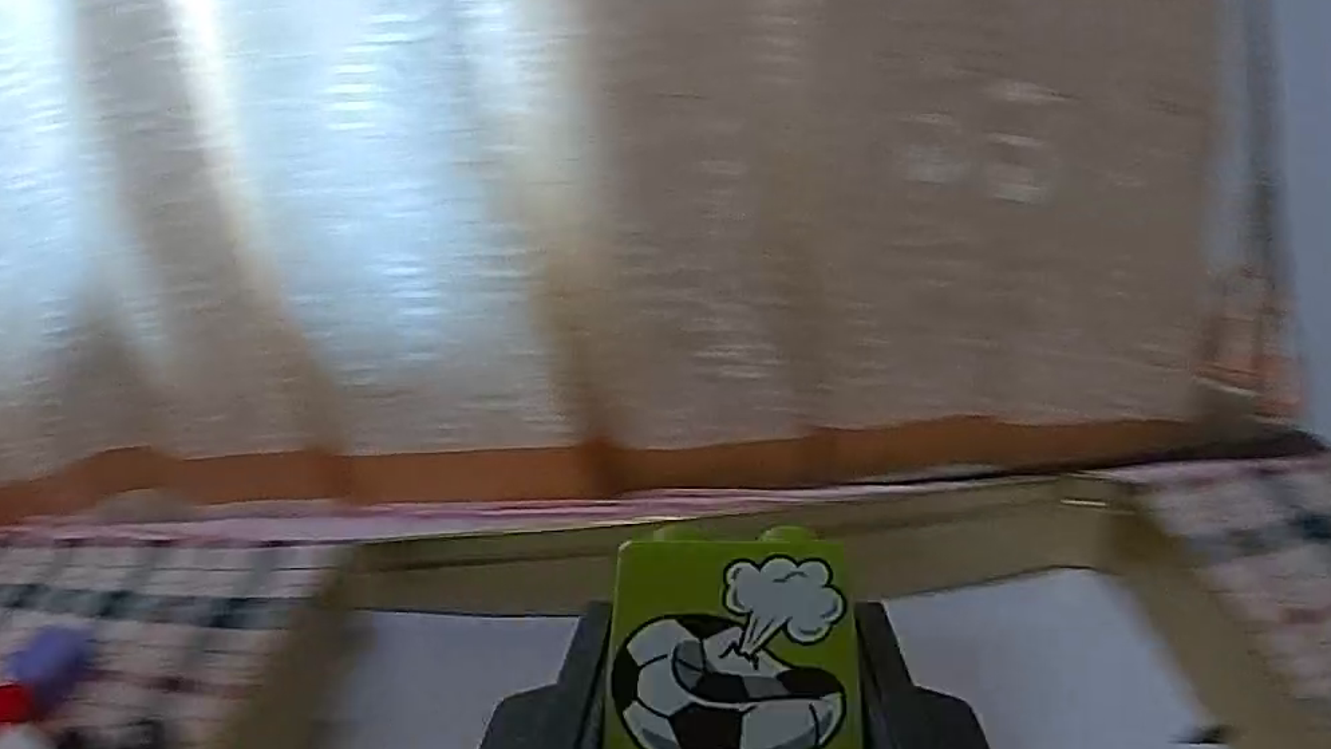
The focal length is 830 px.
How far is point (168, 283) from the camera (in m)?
0.34
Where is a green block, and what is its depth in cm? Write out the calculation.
Pixel: (735, 740)
Edge pixels: (606, 697), (859, 693)
Span in the image = sqrt((859 - 606)^2 + (697 - 693)^2) = 253 px
Actual span ≈ 3.0 cm
Distance from the camera = focal length * actual span / span in the image = 830 * 3.0 / 253 = 9.8 cm
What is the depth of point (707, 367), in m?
0.37
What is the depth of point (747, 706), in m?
0.09
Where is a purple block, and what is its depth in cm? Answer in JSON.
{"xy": [51, 661], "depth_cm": 25.8}
